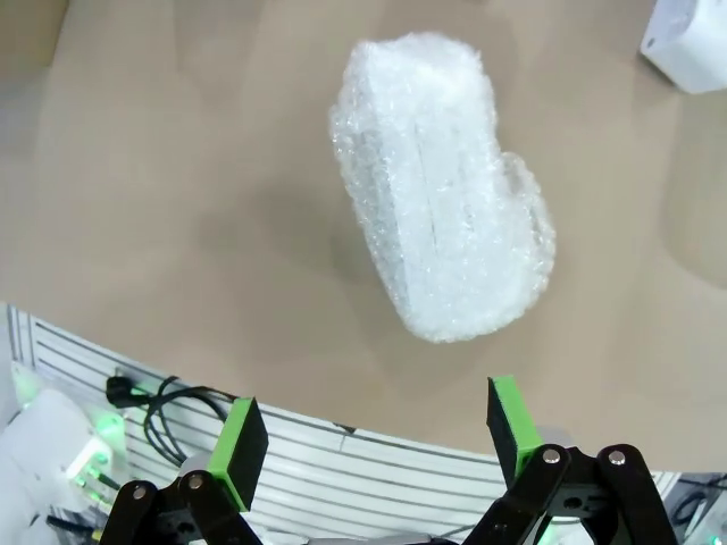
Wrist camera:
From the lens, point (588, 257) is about 25.5cm away.
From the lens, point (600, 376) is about 27.7cm away.
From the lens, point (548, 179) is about 24.4cm away.
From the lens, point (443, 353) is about 27.9cm away.
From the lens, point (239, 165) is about 25.2cm away.
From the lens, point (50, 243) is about 27.4cm away.
